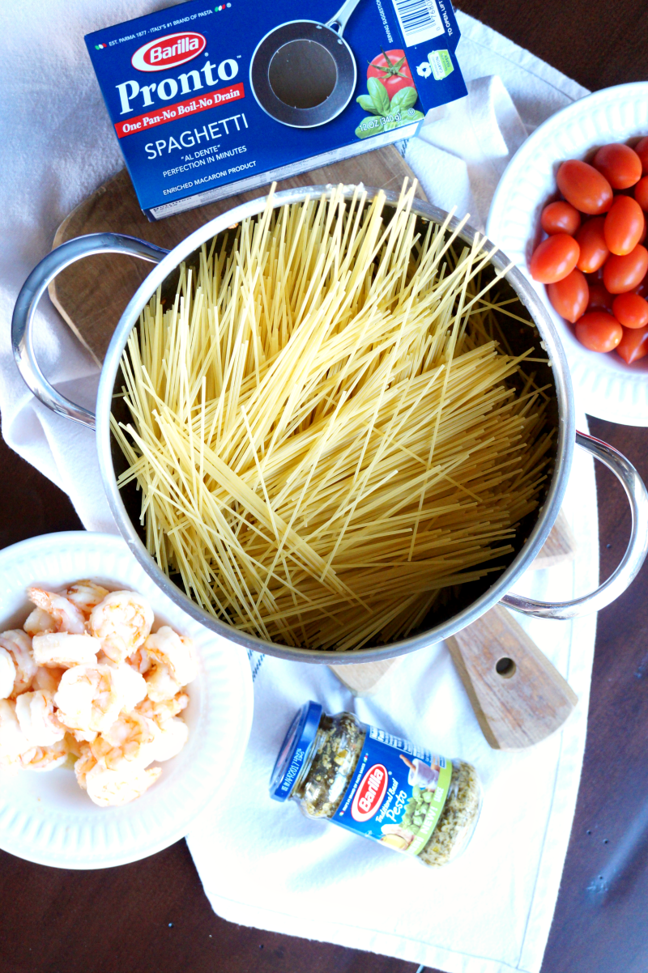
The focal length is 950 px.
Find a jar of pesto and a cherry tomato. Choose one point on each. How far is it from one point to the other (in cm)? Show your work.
Jar of pesto: pixel (377, 784), depth: about 47.5 cm
Cherry tomato: pixel (623, 225), depth: about 46.9 cm
Gap in the image plane: about 30.3 cm
Depth gap = 47.5 - 46.9 = 0.6 cm
Straight-line distance = sqrt(gap in the image plane^2 + depth gap^2) = sqrt(30.3^2 + 0.6^2) = 30.3 cm
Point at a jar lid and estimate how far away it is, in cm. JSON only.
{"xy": [295, 750], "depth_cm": 46.6}
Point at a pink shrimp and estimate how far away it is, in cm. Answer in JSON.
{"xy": [121, 622], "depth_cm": 45.6}
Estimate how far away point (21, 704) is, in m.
0.457
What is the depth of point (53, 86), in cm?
47.1
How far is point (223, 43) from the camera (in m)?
0.433
